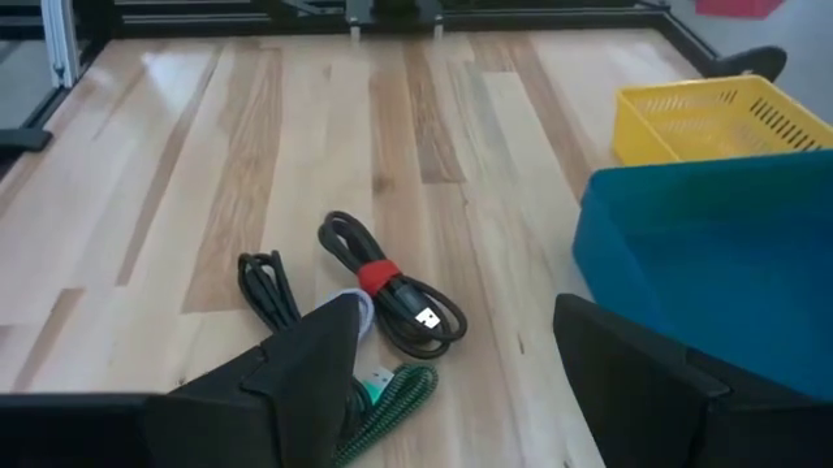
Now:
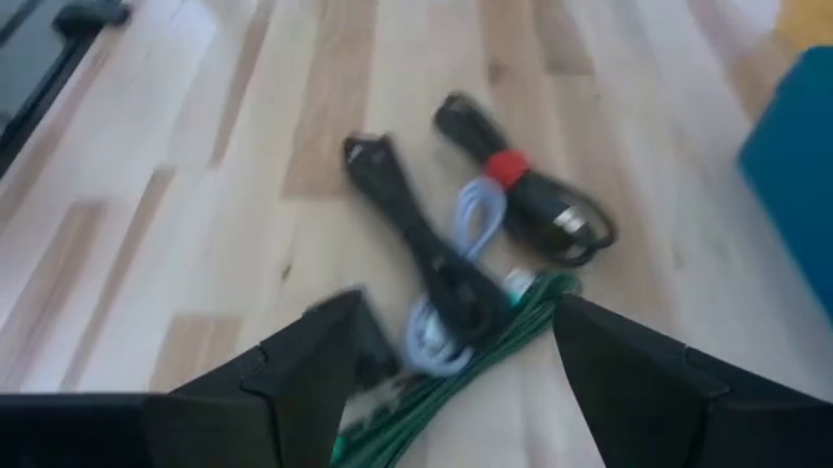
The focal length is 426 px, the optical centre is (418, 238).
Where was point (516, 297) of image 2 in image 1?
[377, 393]
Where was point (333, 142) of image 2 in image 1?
[233, 256]
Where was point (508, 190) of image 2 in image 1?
[374, 296]
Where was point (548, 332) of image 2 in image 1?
[410, 419]
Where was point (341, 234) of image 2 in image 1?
[234, 342]
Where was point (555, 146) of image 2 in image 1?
[426, 249]
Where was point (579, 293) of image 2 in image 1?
[436, 381]
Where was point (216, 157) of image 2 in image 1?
[124, 275]
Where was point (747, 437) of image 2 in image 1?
on the gripper
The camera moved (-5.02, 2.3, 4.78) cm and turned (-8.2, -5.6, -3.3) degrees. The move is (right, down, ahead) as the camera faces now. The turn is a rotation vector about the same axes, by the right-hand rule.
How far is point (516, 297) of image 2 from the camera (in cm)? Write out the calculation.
In image 1: (377, 393)
Lens distortion: small
With the camera's turn undone = (377, 393) rotated by (8.2, 5.6, 3.3) degrees = (413, 325)
Shift in x = 413 - 516 = -103 px
Pixels from centre = 413 - 418 = -5 px
Depth = (focal length * move right - pixels from centre * move ahead) / shift = (426 * (-5.02) - (-5) * 4.78) / (-103) = (-2138.52 - (-23.9)) / (-103) = -2114.62 / (-103) = 20.5 cm
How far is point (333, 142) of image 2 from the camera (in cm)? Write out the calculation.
In image 1: (233, 256)
Lens distortion: small
With the camera's turn undone = (233, 256) rotated by (8.2, 5.6, 3.3) degrees = (281, 186)
Shift in x = 281 - 333 = -52 px
Pixels from centre = 281 - 418 = -137 px
Depth = (focal length * move right - pixels from centre * move ahead) / shift = (426 * (-5.02) - (-137) * 4.78) / (-52) = (-2138.52 - (-654.86)) / (-52) = -1483.66 / (-52) = 28.5 cm
